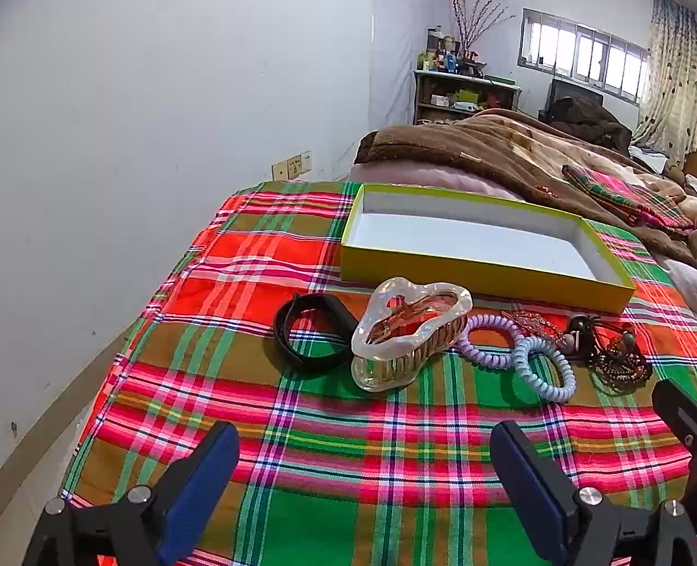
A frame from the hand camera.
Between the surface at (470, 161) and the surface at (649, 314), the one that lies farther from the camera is the surface at (470, 161).
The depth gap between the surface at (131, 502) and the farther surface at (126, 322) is 0.771 metres.
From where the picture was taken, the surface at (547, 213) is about 0.355 metres away.
